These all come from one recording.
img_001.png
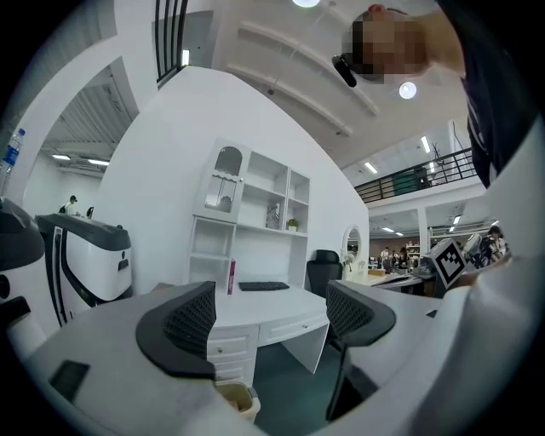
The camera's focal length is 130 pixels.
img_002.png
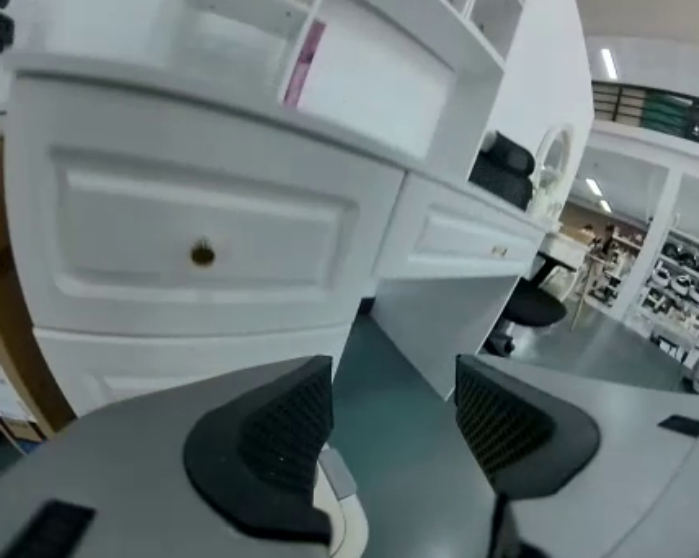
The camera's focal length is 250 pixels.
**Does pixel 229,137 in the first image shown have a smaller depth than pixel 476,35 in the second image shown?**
No.

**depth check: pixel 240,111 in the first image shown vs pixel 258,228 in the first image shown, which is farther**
Pixel 240,111 in the first image shown.

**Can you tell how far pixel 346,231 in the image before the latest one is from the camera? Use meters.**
2.01 metres.

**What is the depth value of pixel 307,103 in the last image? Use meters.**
0.72 metres.

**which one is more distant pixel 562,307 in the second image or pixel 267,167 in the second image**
Pixel 562,307 in the second image.

